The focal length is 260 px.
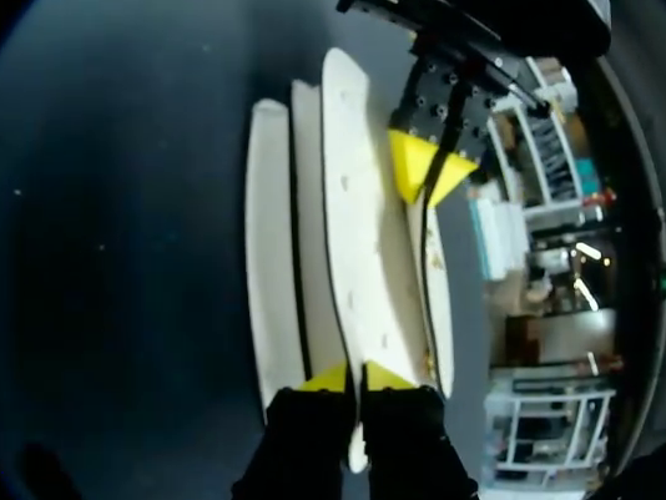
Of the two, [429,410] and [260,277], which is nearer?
[429,410]

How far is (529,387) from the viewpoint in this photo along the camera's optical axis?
200.2 centimetres

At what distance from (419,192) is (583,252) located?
4000 mm

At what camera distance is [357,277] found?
0.367 feet

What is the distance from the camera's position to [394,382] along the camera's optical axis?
8.6 cm

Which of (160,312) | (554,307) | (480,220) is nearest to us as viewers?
(160,312)

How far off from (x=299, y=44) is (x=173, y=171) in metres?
0.169

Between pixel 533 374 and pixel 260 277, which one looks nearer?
pixel 260 277

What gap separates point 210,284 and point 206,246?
0.018 m

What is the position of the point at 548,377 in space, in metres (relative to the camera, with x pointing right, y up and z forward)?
(2.284, -1.354, 1.890)

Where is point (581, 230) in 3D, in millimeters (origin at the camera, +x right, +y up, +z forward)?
(2624, 258, 1881)

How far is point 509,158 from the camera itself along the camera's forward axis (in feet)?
7.087

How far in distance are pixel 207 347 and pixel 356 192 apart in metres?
0.098

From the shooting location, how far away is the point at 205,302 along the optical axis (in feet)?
0.355

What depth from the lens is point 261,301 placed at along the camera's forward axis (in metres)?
0.127

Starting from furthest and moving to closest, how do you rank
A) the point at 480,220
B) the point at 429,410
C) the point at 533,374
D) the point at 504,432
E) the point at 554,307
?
the point at 554,307 > the point at 504,432 > the point at 533,374 > the point at 480,220 > the point at 429,410

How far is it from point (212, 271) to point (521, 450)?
3981mm

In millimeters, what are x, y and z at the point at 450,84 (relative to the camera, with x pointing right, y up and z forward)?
(63, 93, 115)

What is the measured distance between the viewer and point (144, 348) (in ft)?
0.272

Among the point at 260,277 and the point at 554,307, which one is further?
the point at 554,307

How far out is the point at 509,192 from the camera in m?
2.130

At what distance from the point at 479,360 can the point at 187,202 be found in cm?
47.6

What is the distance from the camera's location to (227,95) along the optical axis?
0.422 ft
